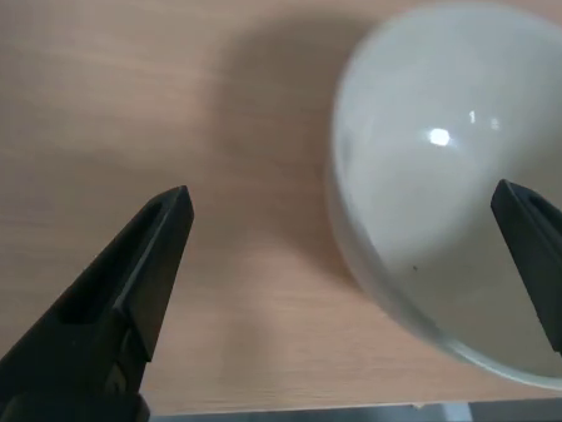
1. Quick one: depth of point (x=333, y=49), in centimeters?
20.1
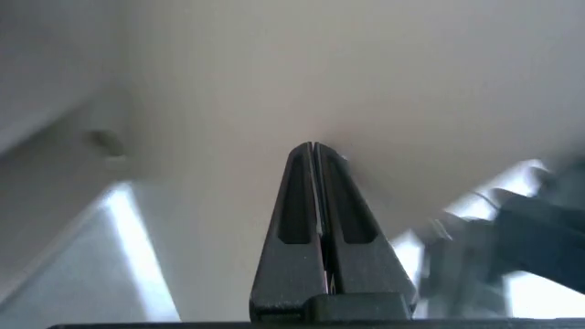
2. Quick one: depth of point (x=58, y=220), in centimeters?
53.5
